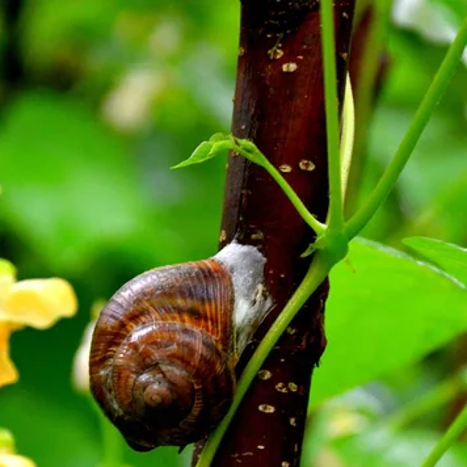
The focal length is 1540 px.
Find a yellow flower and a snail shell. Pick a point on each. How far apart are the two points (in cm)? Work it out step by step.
Yellow flower: pixel (16, 316), depth ≈ 29.0 cm
Snail shell: pixel (176, 346), depth ≈ 29.0 cm
Difference across the image ≈ 3.1 cm
Depth difference = 29.0 - 29.0 = 0.0 cm
Total distance = sqrt(difference across the image^2 + depth difference^2) = sqrt(3.1^2 + 0.0^2) = 3.1 cm
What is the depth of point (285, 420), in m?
0.291
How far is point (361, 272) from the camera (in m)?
0.379
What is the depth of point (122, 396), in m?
0.293
